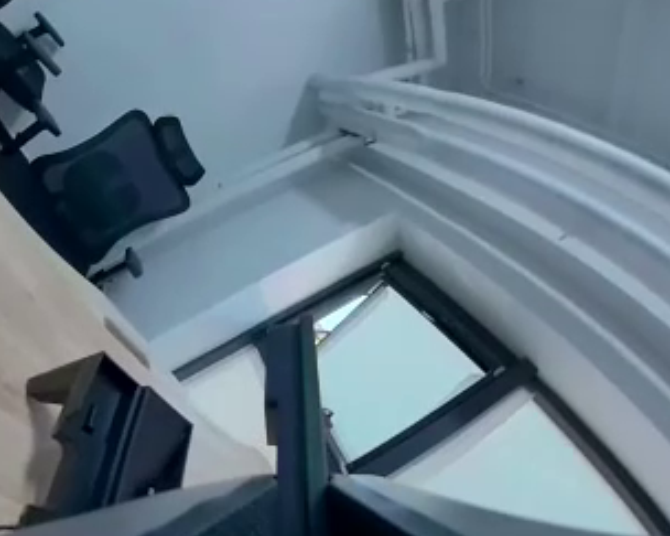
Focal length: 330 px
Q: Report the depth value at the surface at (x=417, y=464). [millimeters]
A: 1059 mm
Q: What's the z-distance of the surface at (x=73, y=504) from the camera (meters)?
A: 0.118 m
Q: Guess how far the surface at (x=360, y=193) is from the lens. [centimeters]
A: 187.8 cm
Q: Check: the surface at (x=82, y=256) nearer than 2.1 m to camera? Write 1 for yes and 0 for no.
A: 1
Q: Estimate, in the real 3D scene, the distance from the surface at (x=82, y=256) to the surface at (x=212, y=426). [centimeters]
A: 96.6 cm
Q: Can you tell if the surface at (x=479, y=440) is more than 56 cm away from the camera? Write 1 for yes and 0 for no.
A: 1
